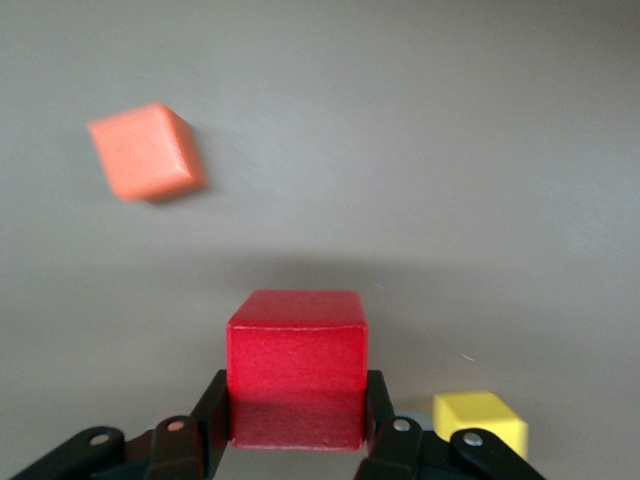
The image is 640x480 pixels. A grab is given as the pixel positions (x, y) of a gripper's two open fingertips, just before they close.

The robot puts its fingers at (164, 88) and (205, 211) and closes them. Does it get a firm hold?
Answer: Yes

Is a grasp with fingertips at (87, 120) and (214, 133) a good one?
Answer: Yes

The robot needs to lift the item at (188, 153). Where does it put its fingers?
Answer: [[122, 210], [193, 104]]

